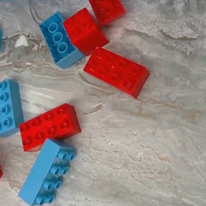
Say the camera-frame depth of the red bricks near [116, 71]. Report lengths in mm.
275 mm
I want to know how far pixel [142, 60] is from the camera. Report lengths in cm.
28.8 cm
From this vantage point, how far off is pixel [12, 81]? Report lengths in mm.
336 mm
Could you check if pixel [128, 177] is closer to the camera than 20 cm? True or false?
False
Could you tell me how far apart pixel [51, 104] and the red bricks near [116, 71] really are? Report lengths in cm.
9.4 cm
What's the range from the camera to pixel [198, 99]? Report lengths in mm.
257 mm
